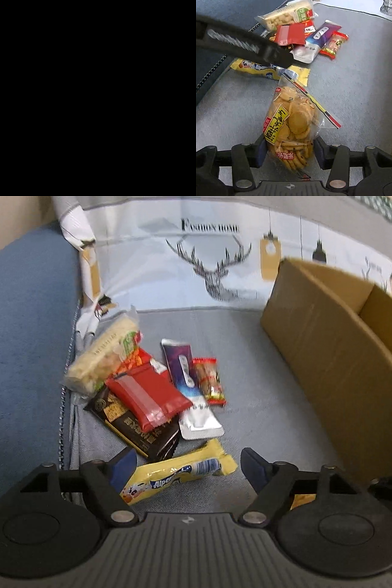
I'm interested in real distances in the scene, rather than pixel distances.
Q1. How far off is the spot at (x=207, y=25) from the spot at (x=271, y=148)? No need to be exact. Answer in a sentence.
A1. Between the spot at (x=271, y=148) and the spot at (x=207, y=25), the distance is 111 millimeters.

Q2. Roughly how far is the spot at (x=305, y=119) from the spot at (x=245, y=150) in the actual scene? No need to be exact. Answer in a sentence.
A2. The distance separating the spot at (x=305, y=119) and the spot at (x=245, y=150) is roughly 49 millimeters.

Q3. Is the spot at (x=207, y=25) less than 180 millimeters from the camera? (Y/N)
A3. Y

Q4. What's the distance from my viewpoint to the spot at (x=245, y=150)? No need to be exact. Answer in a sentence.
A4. The distance between the camera and the spot at (x=245, y=150) comes out to 92 millimeters.

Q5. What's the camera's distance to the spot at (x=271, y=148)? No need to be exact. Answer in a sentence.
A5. Measured from the camera, the spot at (x=271, y=148) is 115 millimeters away.

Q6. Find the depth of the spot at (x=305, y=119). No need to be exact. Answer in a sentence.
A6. Seen from the camera, the spot at (x=305, y=119) lies at a depth of 117 millimeters.

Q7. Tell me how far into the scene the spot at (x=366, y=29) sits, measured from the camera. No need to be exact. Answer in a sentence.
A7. Along the camera's viewing axis, the spot at (x=366, y=29) is 293 millimeters out.

